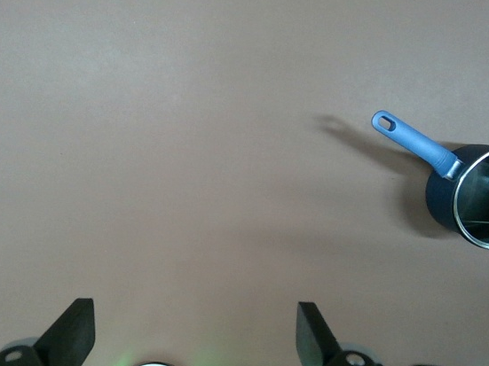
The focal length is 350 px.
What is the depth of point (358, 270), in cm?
65.3
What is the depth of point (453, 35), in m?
0.565
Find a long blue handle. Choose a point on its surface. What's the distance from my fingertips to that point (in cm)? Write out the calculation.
Where the fingertips would meet: pixel (195, 321), depth ≈ 16.4 cm
Long blue handle: pixel (444, 161), depth ≈ 51.9 cm
Ahead = object depth − fingertip depth = 51.9 − 16.4 = 35.5 cm
Right of the fingertips ≈ 35.5 cm
Down from the fingertips ≈ -10.8 cm
Total distance = √(ahead² + right² + down²) = √(35.5² + 35.5² + (-10.8)²) = 51.4 cm
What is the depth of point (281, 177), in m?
0.618
